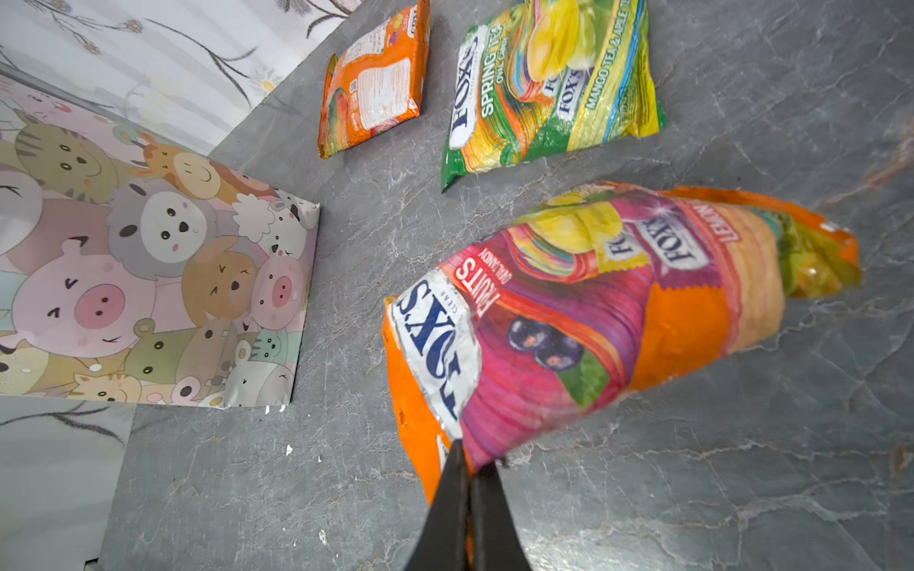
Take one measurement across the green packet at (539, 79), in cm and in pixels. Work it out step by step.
Actual span: about 12.8 cm
Opposite edges: (454, 102), (647, 52)
Apparent span = sqrt((647 - 454)^2 + (102 - 52)^2) = 199 px
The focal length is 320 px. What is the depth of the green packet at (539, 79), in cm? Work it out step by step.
Depth = focal length * actual span / apparent span = 320 * 12.8 / 199 = 20.6 cm
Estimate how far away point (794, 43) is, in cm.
16.2
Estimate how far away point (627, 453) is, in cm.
15.9
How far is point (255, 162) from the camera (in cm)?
53.6
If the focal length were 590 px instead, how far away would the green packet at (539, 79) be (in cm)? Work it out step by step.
Depth = focal length * actual span / apparent span = 590 * 12.8 / 199 = 37.9 cm
